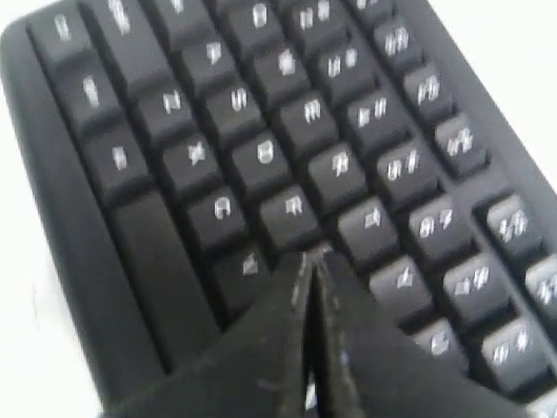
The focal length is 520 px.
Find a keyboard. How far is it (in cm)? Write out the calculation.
Pixel: (239, 103)
Endpoints: (35, 192), (553, 192)
Size in pixels = 553 − 35 = 518 px
Actual size ≈ 15.9 cm
Depth = focal length × actual size ÷ size in pixels = 520 × 15.9 ÷ 518 = 16.0 cm
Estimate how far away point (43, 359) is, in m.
0.161
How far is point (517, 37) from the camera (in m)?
0.197
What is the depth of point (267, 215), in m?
0.153
